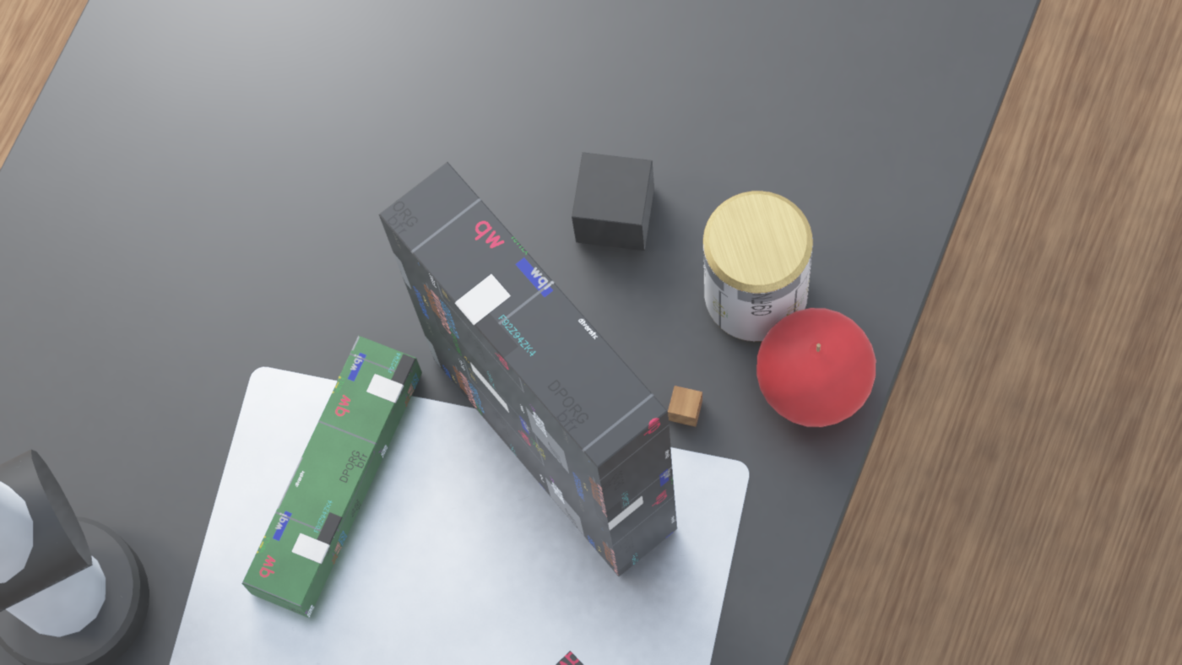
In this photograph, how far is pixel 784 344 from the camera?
1.571 metres

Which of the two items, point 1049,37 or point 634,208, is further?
point 1049,37

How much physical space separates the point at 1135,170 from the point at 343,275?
1.132 m

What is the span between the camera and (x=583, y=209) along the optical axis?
1.633 metres

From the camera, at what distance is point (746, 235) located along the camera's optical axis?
1.556 meters

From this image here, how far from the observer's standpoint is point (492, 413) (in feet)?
5.175

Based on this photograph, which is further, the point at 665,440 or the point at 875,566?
the point at 875,566

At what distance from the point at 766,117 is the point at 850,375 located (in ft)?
0.786

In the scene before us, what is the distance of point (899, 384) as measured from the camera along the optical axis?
2433 millimetres

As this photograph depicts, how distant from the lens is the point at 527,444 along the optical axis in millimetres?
1529

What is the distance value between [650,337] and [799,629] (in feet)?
0.774

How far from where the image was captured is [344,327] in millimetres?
1668

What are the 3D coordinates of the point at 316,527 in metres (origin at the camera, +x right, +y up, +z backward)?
(-0.189, -0.135, -1.583)

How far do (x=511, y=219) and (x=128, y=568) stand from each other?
37.2 cm

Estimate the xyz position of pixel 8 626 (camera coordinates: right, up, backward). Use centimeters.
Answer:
(-39.9, -20.1, -157.3)

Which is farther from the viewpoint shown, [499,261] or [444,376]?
[444,376]

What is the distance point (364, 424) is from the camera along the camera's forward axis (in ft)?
5.267
